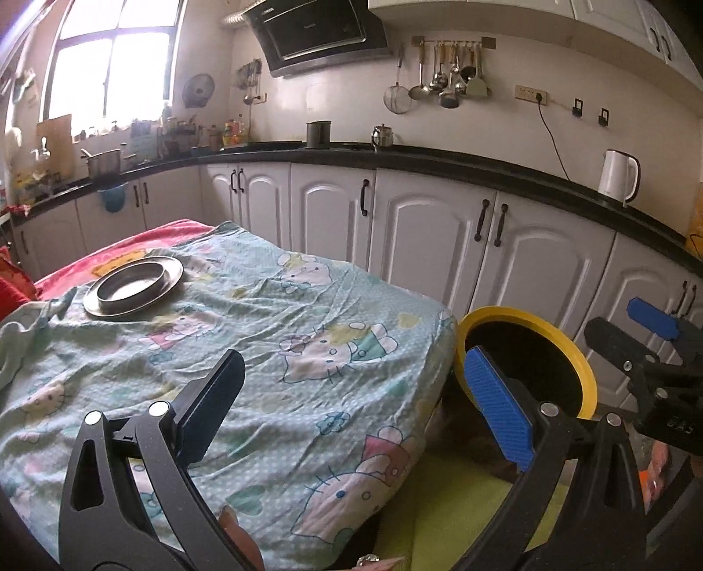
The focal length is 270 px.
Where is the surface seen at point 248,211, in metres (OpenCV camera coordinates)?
(-0.532, -0.352, 1.297)

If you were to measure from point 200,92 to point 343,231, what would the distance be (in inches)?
73.30

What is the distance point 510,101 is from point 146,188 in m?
1.936

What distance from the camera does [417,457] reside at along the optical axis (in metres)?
0.203

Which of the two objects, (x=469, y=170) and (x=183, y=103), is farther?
(x=183, y=103)

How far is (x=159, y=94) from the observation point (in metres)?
1.281

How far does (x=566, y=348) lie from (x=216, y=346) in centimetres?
55.0

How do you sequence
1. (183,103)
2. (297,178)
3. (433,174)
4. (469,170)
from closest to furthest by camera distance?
(469,170), (433,174), (297,178), (183,103)

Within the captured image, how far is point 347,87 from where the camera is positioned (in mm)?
1283

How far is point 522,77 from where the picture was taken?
78.8 cm

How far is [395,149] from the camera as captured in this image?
1.260 m

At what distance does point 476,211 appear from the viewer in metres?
0.710

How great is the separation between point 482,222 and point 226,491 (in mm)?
804

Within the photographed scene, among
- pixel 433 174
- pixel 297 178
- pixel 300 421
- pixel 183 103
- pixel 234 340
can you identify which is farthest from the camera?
pixel 183 103

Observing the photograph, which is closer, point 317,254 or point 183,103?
point 317,254

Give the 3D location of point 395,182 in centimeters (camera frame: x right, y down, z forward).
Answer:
(14.3, -30.9, 81.9)

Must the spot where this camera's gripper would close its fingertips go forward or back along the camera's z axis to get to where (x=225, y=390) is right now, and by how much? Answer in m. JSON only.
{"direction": "back", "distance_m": 0.045}

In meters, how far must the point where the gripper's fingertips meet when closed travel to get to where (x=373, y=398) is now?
0.121

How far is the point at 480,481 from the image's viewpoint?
7.26 inches

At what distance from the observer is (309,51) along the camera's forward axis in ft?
3.891

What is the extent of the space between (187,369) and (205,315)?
0.318 feet

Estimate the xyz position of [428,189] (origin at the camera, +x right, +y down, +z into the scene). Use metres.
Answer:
(0.235, -0.275, 0.766)

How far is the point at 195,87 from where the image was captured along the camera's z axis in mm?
1483

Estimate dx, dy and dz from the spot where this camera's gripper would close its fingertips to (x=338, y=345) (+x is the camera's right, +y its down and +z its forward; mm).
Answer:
(-14, 38, 165)

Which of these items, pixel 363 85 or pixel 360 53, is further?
pixel 363 85

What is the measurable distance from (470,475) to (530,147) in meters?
1.281

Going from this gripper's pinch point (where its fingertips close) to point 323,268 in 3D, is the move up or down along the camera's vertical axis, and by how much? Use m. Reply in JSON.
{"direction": "up", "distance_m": 0.054}
